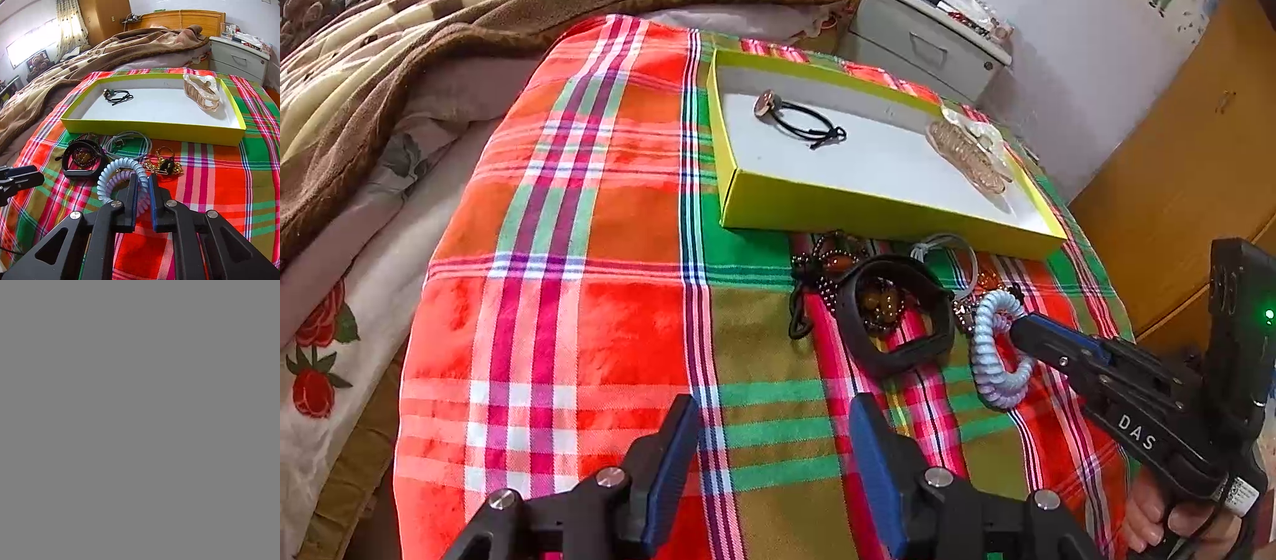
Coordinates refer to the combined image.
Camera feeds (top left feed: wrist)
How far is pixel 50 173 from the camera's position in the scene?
167 mm

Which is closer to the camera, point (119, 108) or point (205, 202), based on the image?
point (205, 202)

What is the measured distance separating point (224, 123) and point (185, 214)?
0.166 metres

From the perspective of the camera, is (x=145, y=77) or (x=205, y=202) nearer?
(x=205, y=202)

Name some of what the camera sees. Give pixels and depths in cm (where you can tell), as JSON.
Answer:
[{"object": "brown blanket", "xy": [91, 60]}, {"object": "grey cord", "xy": [128, 143]}, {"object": "white nightstand", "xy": [240, 58], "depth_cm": 50.0}, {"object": "black hair tie", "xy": [119, 96]}, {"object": "black bracelet", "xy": [82, 160]}, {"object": "gold chain", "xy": [165, 165]}]

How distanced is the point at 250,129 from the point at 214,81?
10.2 centimetres

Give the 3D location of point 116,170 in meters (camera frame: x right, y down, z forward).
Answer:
(-0.025, 0.034, 0.141)

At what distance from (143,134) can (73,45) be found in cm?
269.0

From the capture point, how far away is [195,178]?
0.133 m

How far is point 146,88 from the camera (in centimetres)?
27.1

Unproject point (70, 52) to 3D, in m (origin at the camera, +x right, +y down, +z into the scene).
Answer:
(-1.227, -1.549, 1.730)

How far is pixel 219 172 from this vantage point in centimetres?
13.1

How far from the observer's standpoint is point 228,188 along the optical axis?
0.116 meters

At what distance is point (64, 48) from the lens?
1.667 m

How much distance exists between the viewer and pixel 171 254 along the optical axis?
0.085 meters

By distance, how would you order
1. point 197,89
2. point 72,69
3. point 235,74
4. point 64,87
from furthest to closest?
point 72,69, point 235,74, point 64,87, point 197,89

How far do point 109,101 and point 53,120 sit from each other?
0.472 feet

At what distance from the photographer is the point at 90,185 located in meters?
0.147
